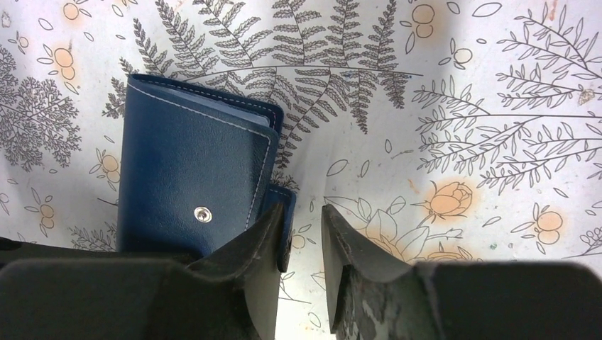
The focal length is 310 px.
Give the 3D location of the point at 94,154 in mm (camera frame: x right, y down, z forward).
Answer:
(-121, -11, 175)

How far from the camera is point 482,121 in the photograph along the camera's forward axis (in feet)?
0.442

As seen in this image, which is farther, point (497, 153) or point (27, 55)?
point (27, 55)

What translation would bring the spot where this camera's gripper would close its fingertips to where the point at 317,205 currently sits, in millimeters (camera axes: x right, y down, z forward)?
(8, -2, 9)

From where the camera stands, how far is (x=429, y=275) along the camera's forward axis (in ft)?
0.106

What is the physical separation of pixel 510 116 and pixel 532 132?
0.47 inches

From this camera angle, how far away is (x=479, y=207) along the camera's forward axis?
0.144 meters

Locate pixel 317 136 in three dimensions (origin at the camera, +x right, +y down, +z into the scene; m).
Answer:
(0.007, -0.018, 0.149)

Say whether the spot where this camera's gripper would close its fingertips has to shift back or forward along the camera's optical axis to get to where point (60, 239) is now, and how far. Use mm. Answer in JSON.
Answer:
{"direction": "forward", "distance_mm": 46}

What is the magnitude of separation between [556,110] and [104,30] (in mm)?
215

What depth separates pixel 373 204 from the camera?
15.3cm

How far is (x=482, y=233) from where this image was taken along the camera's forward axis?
0.147 m

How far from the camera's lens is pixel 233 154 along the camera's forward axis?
0.134m

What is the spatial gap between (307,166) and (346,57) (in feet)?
0.179

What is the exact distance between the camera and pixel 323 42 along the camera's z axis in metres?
0.138

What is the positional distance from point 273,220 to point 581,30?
0.467 ft

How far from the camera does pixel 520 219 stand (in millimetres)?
142

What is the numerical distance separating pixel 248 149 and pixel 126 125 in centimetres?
6.3

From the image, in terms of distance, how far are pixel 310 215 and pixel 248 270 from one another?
9.1cm

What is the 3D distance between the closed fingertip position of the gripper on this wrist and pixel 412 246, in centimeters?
5.9

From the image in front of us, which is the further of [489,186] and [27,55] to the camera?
[27,55]

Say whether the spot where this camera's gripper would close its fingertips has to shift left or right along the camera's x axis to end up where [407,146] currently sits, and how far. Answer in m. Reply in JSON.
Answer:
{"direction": "right", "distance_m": 0.049}

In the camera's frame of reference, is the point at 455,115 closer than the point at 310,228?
Yes

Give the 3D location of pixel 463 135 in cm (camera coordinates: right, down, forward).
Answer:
(7.2, -1.7, 13.7)

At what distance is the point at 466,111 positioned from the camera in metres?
0.135
